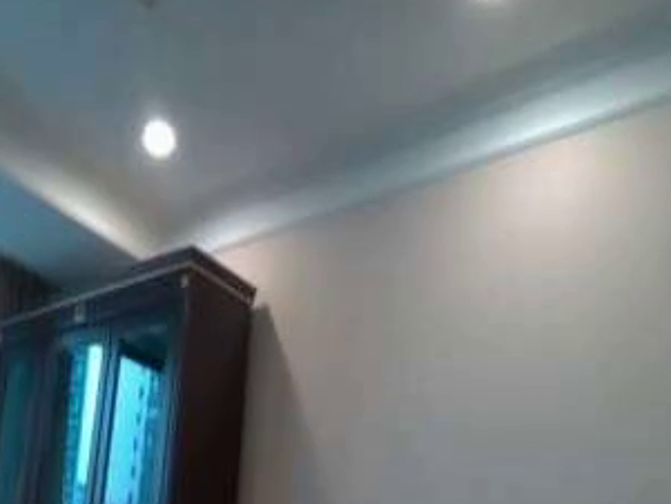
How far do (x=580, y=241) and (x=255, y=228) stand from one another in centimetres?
147.9

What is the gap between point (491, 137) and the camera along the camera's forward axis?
2.836 m

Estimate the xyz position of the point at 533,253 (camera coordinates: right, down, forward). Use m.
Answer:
(0.655, 0.010, 2.619)

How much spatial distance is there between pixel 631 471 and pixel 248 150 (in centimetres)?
177.5

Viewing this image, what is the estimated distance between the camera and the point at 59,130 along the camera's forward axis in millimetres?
3118

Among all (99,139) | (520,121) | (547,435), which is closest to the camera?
(547,435)

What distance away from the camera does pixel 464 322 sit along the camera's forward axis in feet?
8.814

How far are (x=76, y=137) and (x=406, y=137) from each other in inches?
56.91

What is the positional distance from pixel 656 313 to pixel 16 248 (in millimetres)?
2702

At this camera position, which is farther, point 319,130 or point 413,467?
point 319,130

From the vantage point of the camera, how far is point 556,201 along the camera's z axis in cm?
263.5

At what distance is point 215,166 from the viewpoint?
10.847ft

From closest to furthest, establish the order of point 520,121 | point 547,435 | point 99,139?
point 547,435, point 520,121, point 99,139

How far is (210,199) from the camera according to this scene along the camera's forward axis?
3.499 metres

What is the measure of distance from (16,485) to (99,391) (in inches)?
28.85

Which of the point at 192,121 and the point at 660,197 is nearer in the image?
the point at 660,197

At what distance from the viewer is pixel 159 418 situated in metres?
2.846

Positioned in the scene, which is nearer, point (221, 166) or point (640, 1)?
point (640, 1)

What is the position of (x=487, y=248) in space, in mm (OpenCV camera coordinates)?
(524, -3, 2731)

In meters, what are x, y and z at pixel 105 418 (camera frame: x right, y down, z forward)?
(-1.035, 0.558, 3.124)

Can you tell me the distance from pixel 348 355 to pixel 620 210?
3.383ft

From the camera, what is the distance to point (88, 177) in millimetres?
3240

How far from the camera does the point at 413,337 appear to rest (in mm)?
2787
